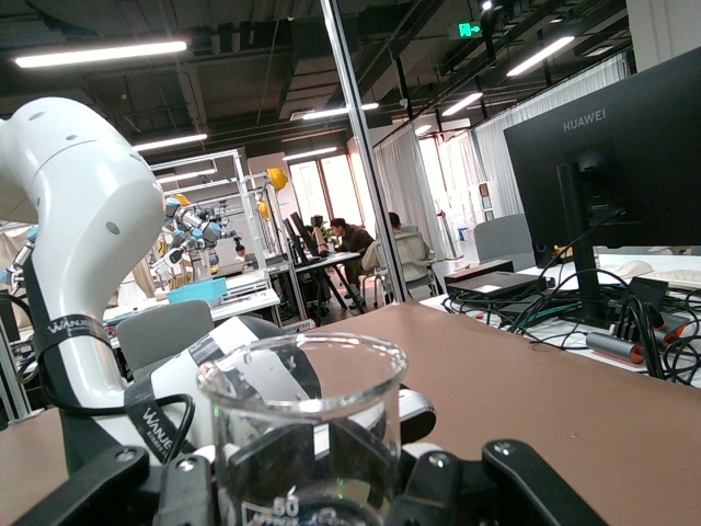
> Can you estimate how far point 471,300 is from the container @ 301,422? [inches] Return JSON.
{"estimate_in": 44}
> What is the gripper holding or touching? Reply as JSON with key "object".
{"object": "clear glass beaker"}
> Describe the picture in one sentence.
A gripper holds a clear glass beaker above a brown tabletop in an office-like lab, with a white robot arm on the left, a Huawei monitor and tangled cables on the right, and people seated at desks in the background.
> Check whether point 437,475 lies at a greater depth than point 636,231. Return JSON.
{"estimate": false}
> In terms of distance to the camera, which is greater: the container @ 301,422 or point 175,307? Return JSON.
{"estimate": "point 175,307"}
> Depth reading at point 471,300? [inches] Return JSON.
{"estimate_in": 45}
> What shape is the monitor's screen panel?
The monitor's screen panel is rectangular.
